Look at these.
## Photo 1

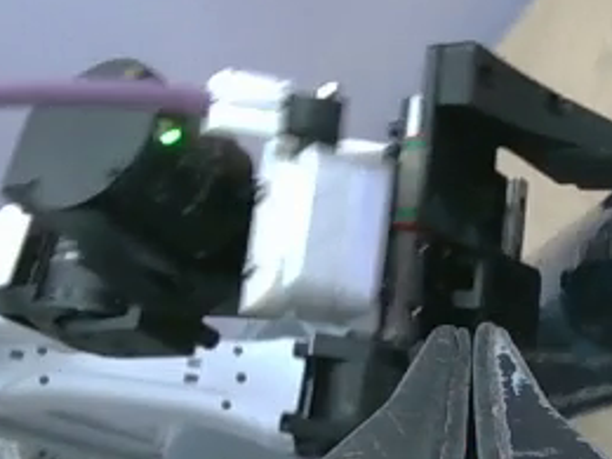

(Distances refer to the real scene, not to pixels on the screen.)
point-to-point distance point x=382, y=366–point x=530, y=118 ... 29.1 cm.
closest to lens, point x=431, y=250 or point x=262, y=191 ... Point x=262, y=191.
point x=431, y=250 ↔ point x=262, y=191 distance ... 7.2 cm.
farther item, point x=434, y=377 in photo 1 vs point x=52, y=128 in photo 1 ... Point x=52, y=128 in photo 1.
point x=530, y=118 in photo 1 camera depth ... 29.8 cm.
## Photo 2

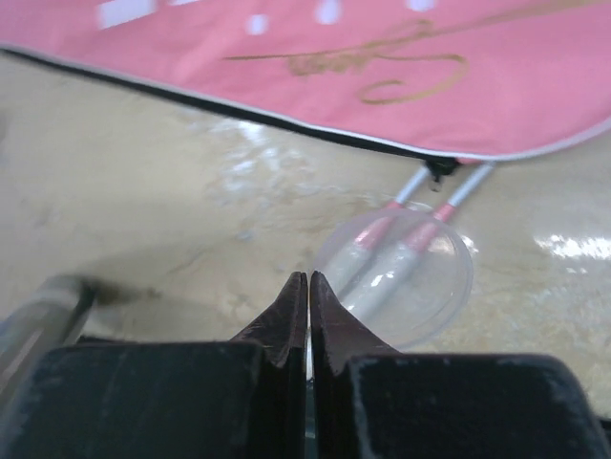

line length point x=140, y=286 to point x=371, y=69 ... 36.6 cm.
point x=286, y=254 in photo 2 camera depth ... 35.9 cm.
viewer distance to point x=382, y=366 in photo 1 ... 56.2 cm.
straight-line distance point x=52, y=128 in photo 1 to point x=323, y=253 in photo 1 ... 12.9 cm.
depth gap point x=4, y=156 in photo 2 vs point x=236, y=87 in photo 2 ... 20.6 cm.
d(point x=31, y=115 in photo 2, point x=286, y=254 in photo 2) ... 38.9 cm.
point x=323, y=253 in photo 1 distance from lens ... 23.1 cm.
